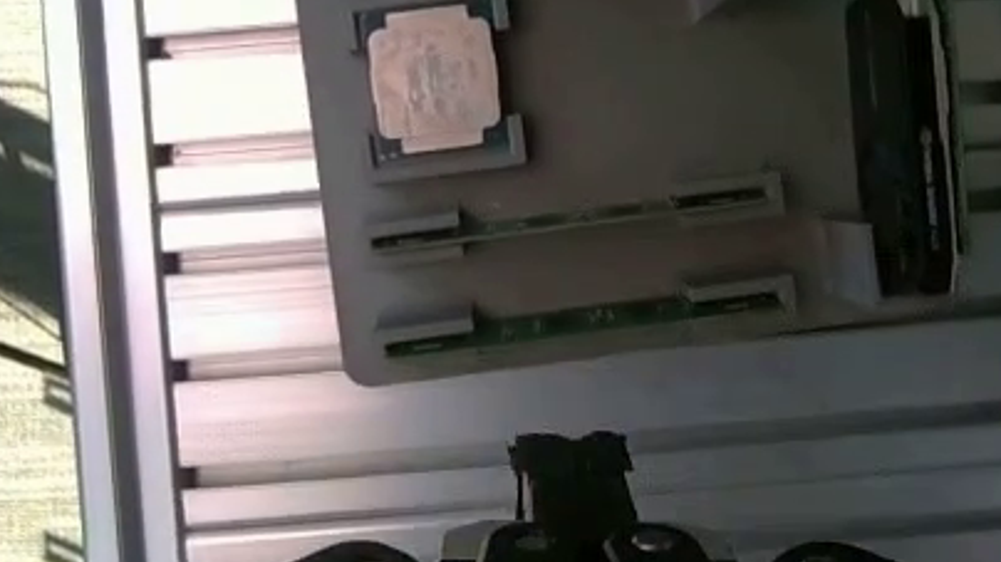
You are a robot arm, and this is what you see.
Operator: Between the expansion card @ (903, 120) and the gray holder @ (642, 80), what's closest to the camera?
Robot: expansion card
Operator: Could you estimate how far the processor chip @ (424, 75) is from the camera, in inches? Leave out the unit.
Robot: 13
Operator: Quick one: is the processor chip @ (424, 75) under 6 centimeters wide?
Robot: yep
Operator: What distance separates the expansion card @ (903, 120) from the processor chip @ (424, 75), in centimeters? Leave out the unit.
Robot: 16
